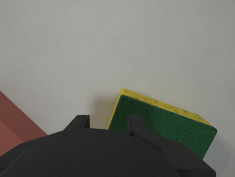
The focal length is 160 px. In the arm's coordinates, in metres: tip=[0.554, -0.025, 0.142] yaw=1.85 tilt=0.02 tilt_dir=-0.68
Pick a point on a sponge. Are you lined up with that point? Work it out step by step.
Sponge: pixel (163, 121)
Going straight down, the gripper lands at: (112, 105)
Offset right in the picture ≈ 0.053 m
Offset up in the picture ≈ -0.003 m
Picture right, in the arm's axes = (cos(yaw), sin(yaw)) = (cos(1.85), sin(1.85)) = (-0.276, 0.961)
Picture up, in the arm's axes = (-sin(yaw), cos(yaw)) = (-0.961, -0.276)
Move = offset right × picture right + offset up × picture up = 0.053 × (-0.276, 0.961) + (-0.003) × (-0.961, -0.276) = (-0.012, 0.052) m
Target = tip + move = (0.554, -0.025) + (-0.012, 0.052) = (0.542, 0.027) m
Distance to move = √((-0.012)² + 0.052²) = 0.053 m
Lined up (within 0.02 m)? 0.053 ≥ 0.02, so no
